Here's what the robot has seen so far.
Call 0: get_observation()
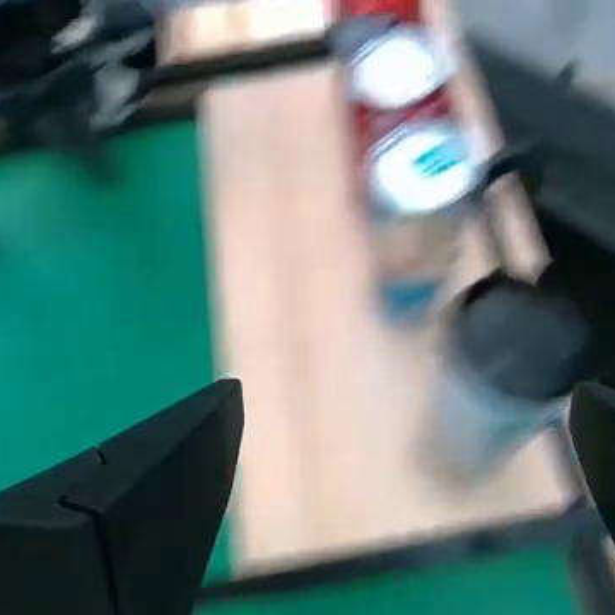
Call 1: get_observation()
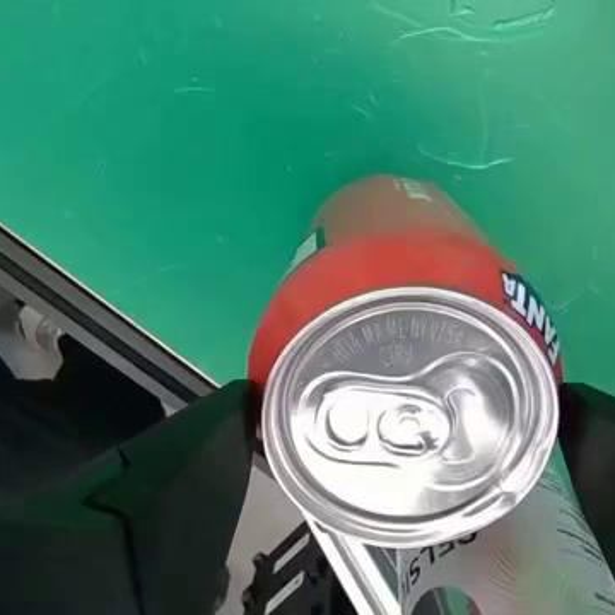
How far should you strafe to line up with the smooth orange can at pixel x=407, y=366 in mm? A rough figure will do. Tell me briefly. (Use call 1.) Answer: That's 2 millimeters to the left.
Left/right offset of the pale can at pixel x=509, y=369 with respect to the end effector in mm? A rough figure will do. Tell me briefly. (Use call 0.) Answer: About 42 millimeters to the right.
